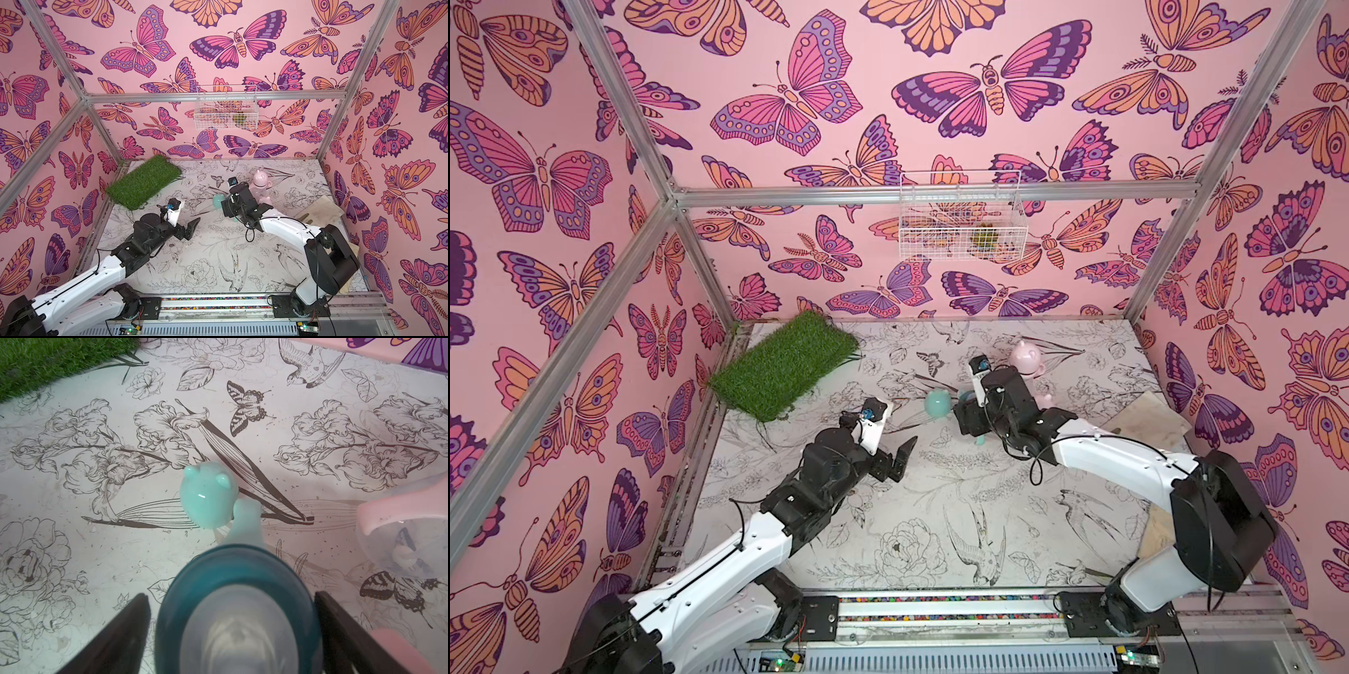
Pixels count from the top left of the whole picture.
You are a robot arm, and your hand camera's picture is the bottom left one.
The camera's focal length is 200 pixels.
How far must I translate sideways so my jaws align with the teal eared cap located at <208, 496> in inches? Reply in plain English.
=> That's 0.9 inches left.
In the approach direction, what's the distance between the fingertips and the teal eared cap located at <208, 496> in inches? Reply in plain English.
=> 4.5 inches forward.
